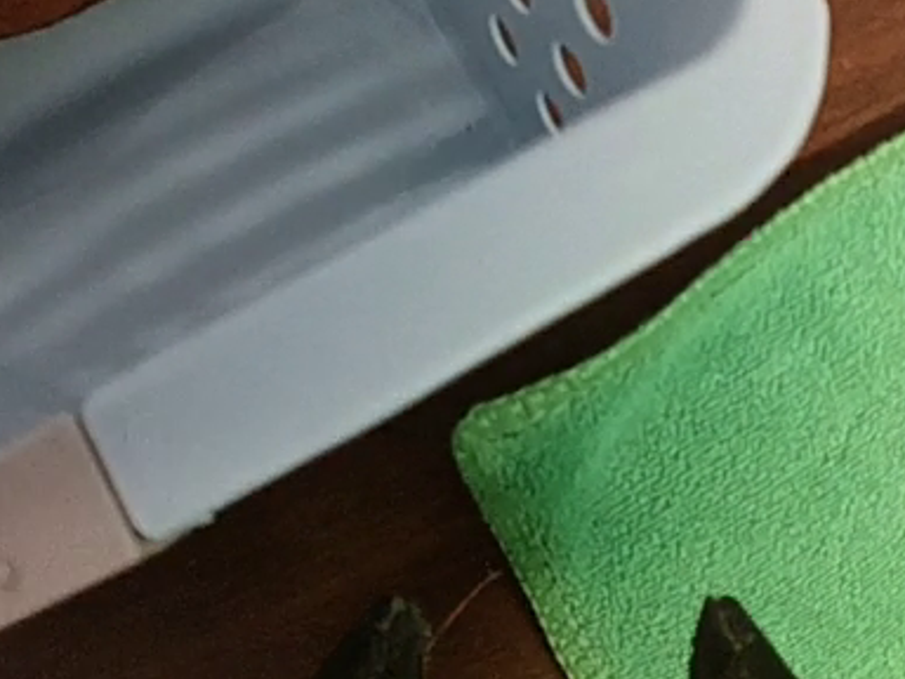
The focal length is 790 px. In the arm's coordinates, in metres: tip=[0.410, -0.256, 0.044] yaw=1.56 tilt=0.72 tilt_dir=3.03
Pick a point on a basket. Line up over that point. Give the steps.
Basket: at (213, 220)
Going straight down, the gripper lands at: (535, 595)
Offset right in the image ≈ -0.058 m
Offset up in the image ≈ 0.062 m
Image right, in the arm's axes = (cos(yaw), sin(yaw)) = (cos(1.56), sin(1.56)) = (0.011, 1.000)
Image up, in the arm's axes = (-sin(yaw), cos(yaw)) = (-1.000, 0.011)
Move = offset right × image right + offset up × image up = -0.058 × (0.011, 1.000) + 0.062 × (-1.000, 0.011) = (-0.063, -0.057) m
Goal = tip + move = (0.410, -0.256) + (-0.063, -0.057) = (0.347, -0.313) m
Distance to move = √((-0.063)² + (-0.057)²) = 0.085 m
Lined up already (within 0.02 m)? 0.085 ≥ 0.02, so no
